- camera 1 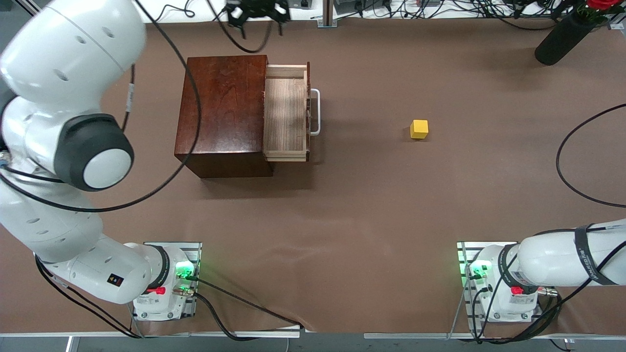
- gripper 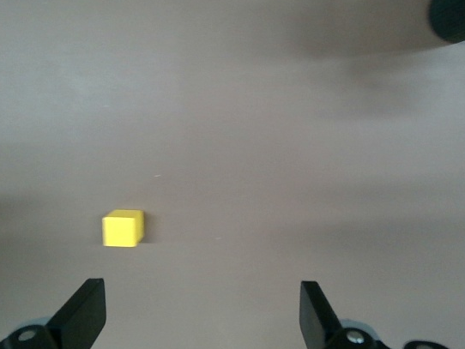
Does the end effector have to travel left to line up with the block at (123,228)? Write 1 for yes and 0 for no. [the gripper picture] 1
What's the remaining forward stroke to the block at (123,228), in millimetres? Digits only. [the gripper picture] 360
